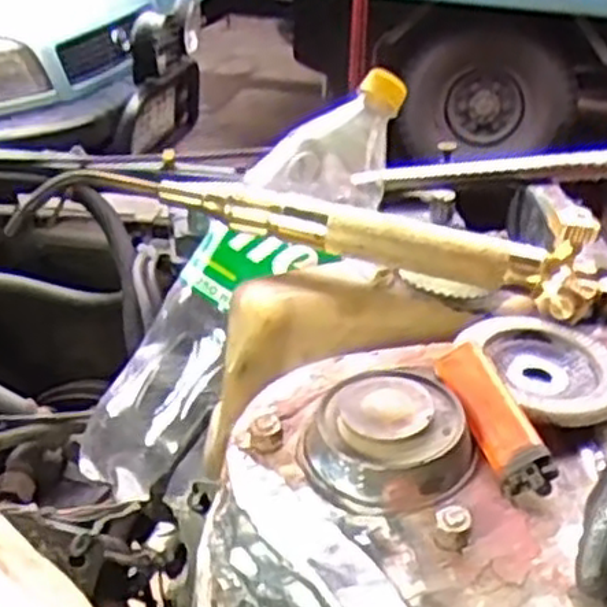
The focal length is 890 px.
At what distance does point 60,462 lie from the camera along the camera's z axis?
0.695m

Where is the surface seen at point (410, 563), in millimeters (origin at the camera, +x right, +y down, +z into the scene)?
(42, 103, 348)

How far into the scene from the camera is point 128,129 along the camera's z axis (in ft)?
8.526

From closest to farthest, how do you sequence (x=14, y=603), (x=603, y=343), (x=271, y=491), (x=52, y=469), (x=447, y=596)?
(x=14, y=603)
(x=447, y=596)
(x=271, y=491)
(x=603, y=343)
(x=52, y=469)

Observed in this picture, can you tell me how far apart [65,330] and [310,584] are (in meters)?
0.621

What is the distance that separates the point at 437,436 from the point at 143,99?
89.43 inches

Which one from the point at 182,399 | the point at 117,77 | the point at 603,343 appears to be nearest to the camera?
the point at 603,343

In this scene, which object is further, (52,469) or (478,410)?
(52,469)

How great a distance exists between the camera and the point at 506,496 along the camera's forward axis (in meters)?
0.375

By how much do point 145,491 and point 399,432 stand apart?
264 millimetres

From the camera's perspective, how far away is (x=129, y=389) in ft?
2.004

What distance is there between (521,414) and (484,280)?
0.127m

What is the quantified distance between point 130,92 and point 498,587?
96.84 inches

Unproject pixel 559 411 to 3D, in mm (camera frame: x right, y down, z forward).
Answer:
(116, 49, 403)

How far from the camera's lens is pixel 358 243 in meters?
0.498

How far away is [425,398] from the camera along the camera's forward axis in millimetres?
388

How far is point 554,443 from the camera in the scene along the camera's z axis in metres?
0.404

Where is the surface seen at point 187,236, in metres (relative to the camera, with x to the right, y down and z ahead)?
(-0.087, -0.050, 0.671)

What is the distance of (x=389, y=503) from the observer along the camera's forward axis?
0.366m

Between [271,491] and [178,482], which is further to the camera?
[178,482]

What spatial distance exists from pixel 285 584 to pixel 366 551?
36 mm

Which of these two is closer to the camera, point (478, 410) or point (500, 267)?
point (478, 410)

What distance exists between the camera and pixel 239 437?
0.409m
